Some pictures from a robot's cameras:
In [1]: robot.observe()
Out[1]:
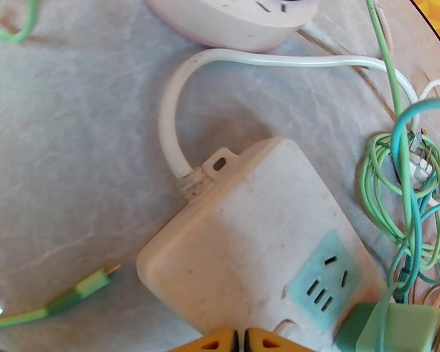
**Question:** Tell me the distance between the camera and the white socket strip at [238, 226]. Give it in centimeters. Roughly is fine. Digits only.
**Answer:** 10

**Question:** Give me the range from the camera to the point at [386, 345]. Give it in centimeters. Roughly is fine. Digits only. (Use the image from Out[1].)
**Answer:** 9

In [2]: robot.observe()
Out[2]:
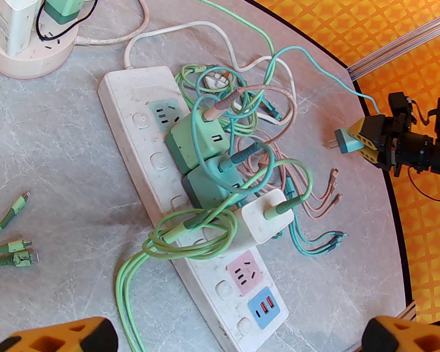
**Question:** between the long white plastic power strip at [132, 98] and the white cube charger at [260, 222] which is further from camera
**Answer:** long white plastic power strip

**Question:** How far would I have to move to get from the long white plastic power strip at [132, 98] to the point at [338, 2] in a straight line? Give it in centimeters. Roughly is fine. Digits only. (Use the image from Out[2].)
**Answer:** 61

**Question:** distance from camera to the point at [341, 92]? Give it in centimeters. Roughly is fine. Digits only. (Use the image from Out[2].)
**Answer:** 66

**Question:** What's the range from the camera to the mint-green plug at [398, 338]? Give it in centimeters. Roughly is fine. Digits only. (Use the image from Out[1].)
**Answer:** 9

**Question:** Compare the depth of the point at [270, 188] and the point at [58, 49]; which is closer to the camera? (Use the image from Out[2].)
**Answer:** point at [58, 49]

